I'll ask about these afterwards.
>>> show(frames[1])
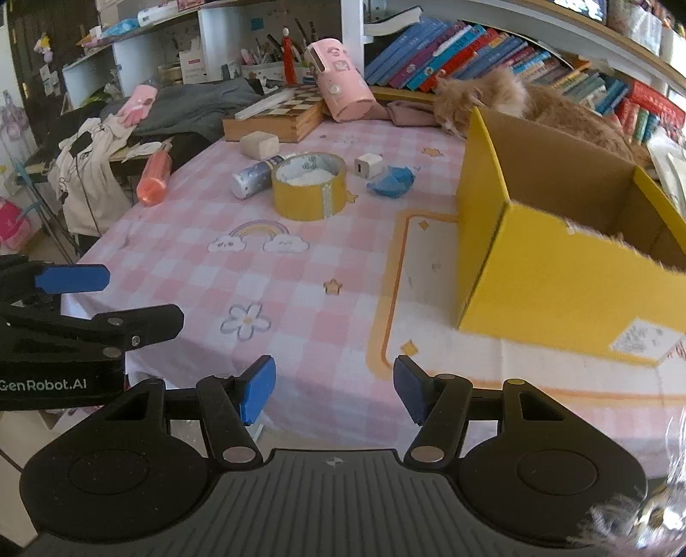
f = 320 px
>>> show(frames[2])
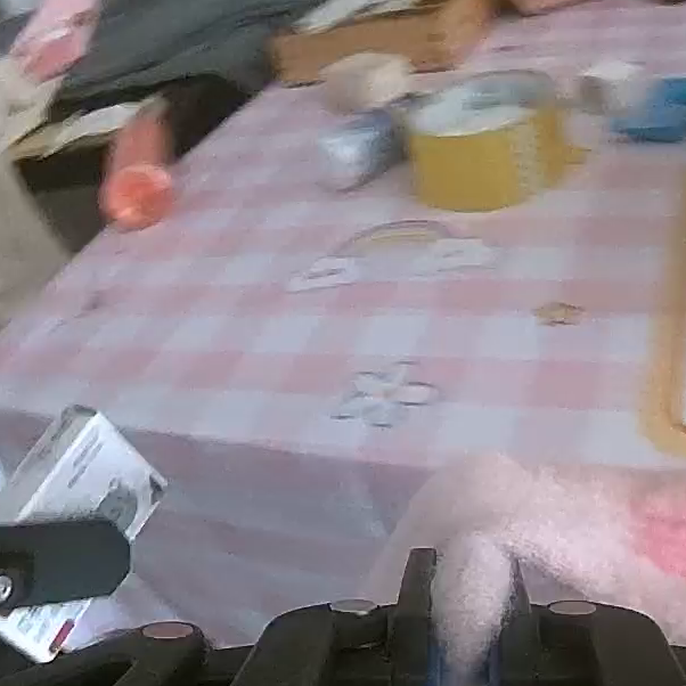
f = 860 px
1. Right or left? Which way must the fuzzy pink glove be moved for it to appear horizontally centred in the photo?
left
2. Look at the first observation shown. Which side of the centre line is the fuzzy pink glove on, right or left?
left
